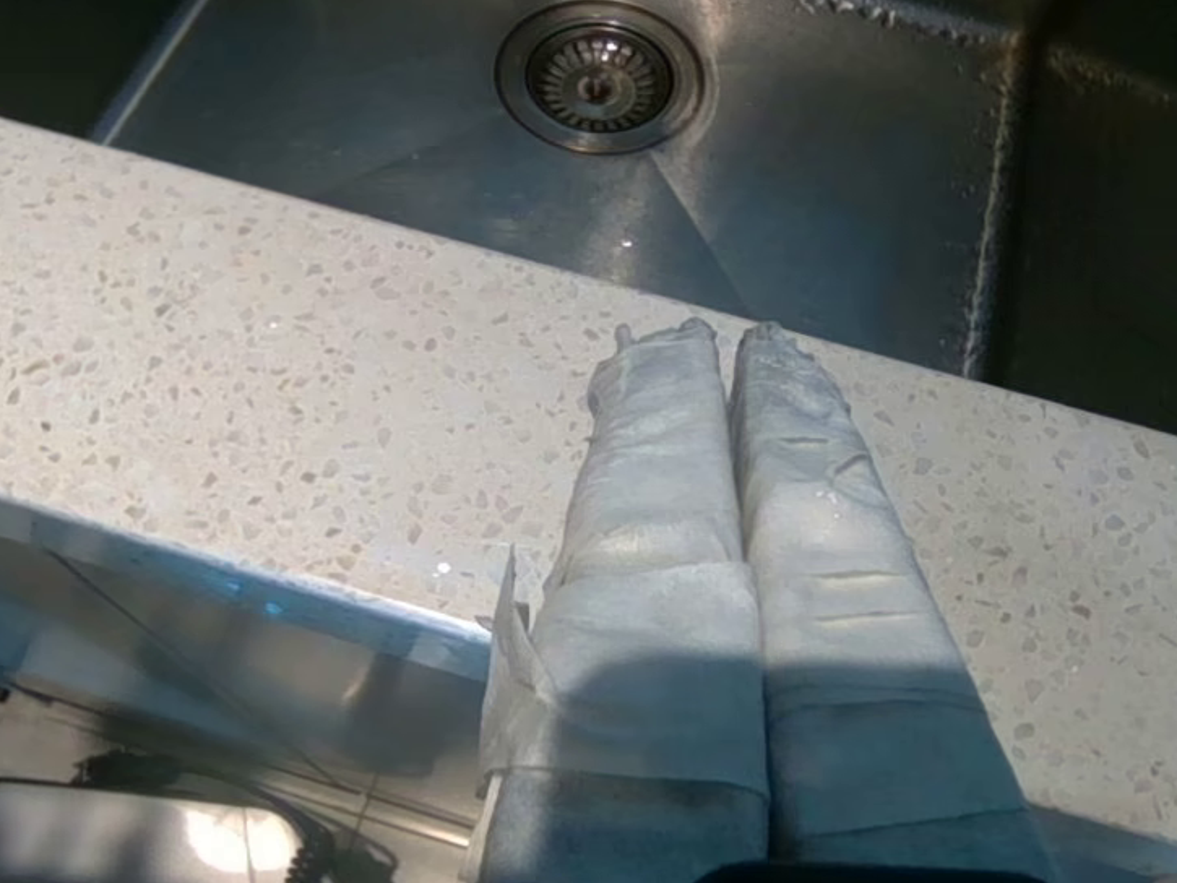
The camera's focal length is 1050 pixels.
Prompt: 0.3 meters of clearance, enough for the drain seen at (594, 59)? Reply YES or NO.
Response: YES

